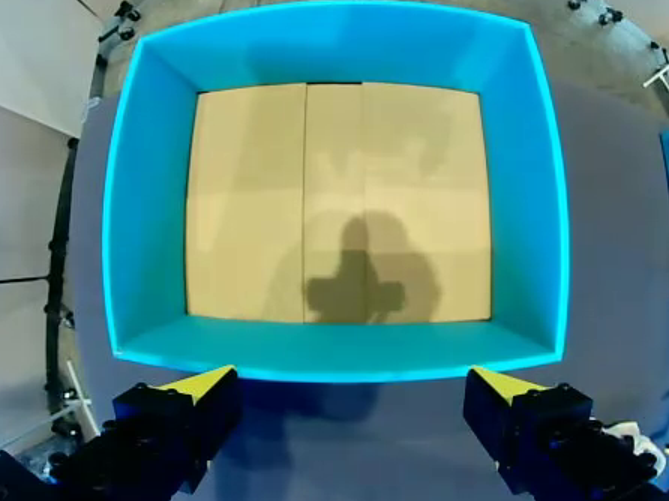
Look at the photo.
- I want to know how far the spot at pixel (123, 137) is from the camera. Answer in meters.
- approximately 0.225 meters
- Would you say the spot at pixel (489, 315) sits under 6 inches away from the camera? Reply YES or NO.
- NO
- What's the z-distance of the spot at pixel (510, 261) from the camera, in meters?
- approximately 0.285 meters
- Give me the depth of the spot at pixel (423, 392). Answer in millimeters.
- approximately 337 millimeters
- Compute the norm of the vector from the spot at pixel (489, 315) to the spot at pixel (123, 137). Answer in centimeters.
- approximately 42.1 centimeters
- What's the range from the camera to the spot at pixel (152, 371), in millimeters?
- approximately 356 millimeters
